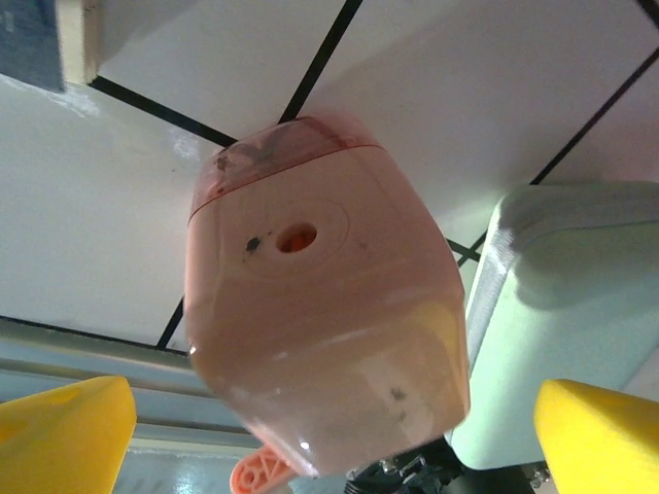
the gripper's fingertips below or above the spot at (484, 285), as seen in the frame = below
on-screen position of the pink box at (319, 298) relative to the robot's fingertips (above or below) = above
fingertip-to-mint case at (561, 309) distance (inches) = 3.5
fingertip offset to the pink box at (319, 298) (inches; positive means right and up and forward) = [-0.1, 1.3, -0.3]
